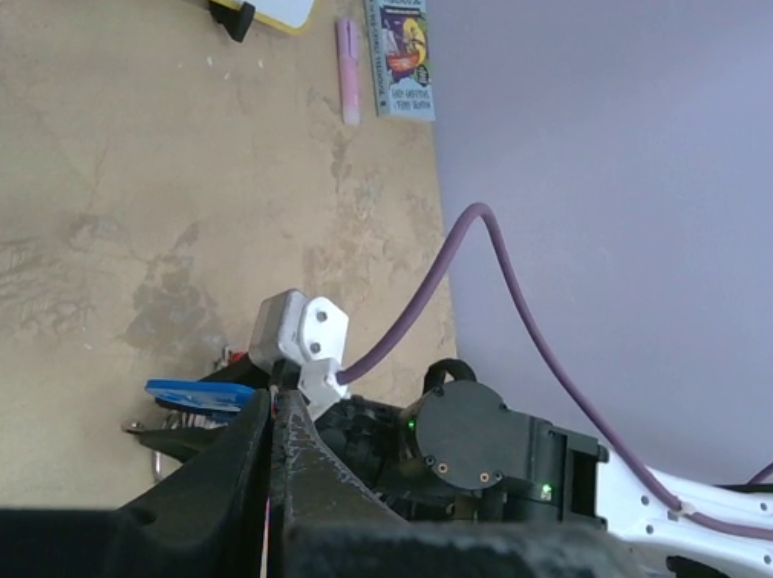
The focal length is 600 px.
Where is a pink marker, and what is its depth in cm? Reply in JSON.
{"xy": [348, 31], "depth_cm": 66.9}
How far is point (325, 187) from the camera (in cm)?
64.2
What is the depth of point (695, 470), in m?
0.85
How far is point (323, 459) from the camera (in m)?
0.10
